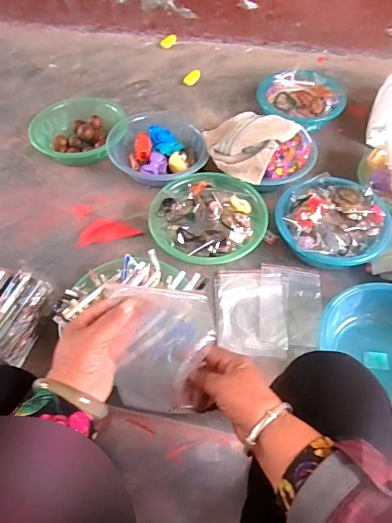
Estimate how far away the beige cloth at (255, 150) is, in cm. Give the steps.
Edge pixels: (273, 115), (225, 173)
Real size ≈ 17.4 cm
Apparent size = √((273 - 225)² + (173 - 115)²) = 75 px
Focal length ≈ 400 px
Depth = focal length · real size / apparent size = 400 · 17.4 / 75 = 92.8 cm
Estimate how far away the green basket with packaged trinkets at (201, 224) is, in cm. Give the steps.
Edge pixels: (147, 221), (268, 221)
Real size ≈ 25.5 cm
Apparent size = 268 - 147 = 121 px
Depth = focal length · real size / apparent size = 400 · 25.5 / 121 = 84.3 cm
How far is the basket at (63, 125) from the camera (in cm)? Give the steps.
Edge pixels: (32, 118), (124, 118)
Real size ≈ 23.5 cm
Apparent size = 124 - 32 = 92 px
Depth = focal length · real size / apparent size = 400 · 23.5 / 92 = 102.2 cm
